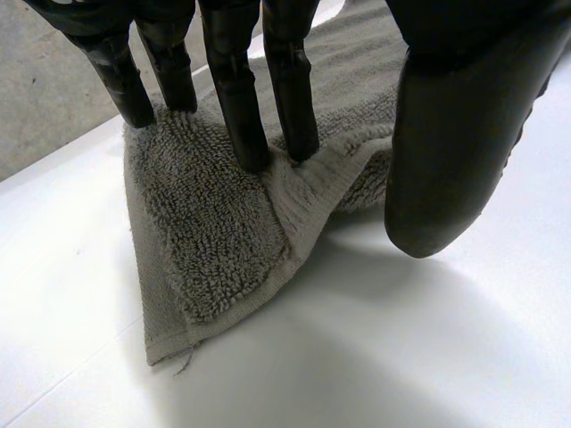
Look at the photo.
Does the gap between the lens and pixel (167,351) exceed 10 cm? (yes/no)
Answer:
yes
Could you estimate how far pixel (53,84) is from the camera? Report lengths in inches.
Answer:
around 21.5 in
